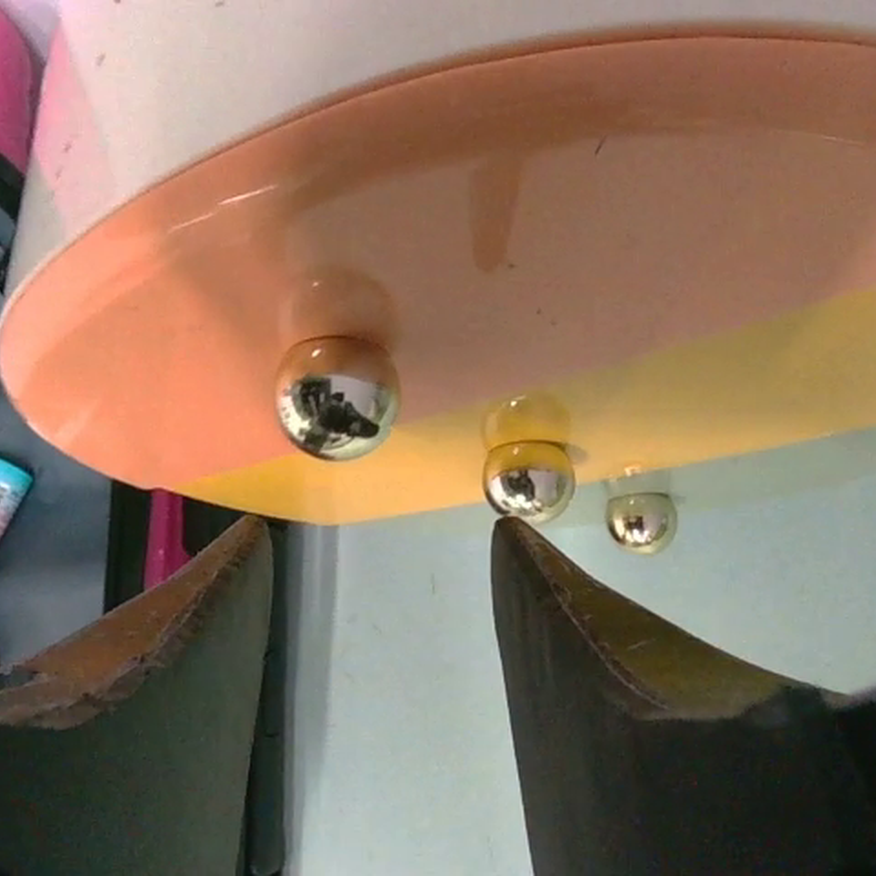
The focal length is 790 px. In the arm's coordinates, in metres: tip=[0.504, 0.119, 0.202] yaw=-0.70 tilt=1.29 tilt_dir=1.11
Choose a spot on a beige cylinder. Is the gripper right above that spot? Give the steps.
Beige cylinder: pixel (553, 239)
Where the gripper would land: (711, 612)
Offset right in the picture: about 0.052 m (measured parallel to the ground, though from here the point appears left of the landing spot)
Offset up in the picture: about 0.032 m
Picture right, in the arm's axes = (cos(yaw), sin(yaw)) = (cos(-0.70), sin(-0.70)) = (0.765, -0.644)
Picture up, in the arm's axes = (-sin(yaw), cos(yaw)) = (0.644, 0.765)
Move = offset right * picture right + offset up * picture up = 0.052 * (0.765, -0.644) + 0.032 * (0.644, 0.765) = (0.060, -0.009) m
Target = tip + move = (0.504, 0.119) + (0.060, -0.009) = (0.564, 0.110) m
Length of the move = sqrt(0.060^2 + (-0.009)^2) = 0.061 m
Lined up (within 0.02 m)? 0.061 >= 0.02, so no
